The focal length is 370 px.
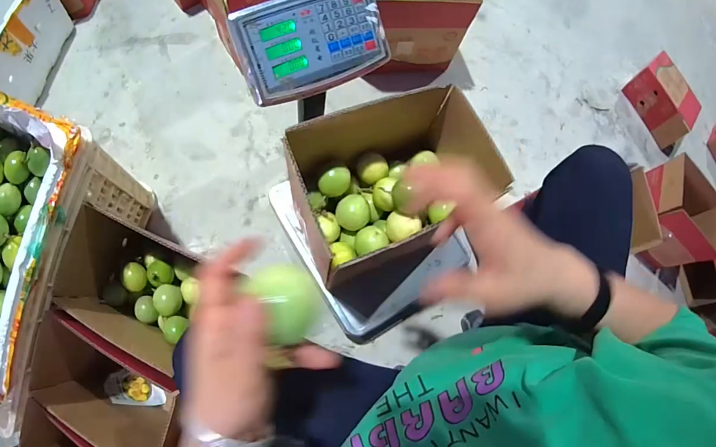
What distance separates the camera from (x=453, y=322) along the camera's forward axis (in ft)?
2.551

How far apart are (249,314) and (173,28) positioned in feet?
3.492

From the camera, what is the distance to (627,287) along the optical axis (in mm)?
248

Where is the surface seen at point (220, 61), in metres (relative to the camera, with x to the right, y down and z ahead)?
(-0.372, -0.441, 0.877)

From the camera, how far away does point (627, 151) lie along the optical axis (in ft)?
3.264

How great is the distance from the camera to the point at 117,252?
62.1 centimetres

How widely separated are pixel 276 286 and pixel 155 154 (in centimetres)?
75.4

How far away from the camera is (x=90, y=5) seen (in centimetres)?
86.4

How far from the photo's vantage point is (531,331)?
1.174ft

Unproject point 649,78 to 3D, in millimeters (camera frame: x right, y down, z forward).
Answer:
(1065, -501, 930)

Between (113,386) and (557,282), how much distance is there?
32.00 inches

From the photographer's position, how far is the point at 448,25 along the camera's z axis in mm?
755

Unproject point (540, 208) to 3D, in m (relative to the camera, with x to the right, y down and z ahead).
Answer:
(0.253, -0.019, 0.464)

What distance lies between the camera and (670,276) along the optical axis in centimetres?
90.4

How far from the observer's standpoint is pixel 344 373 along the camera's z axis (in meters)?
0.414

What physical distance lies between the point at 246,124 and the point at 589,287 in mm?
815
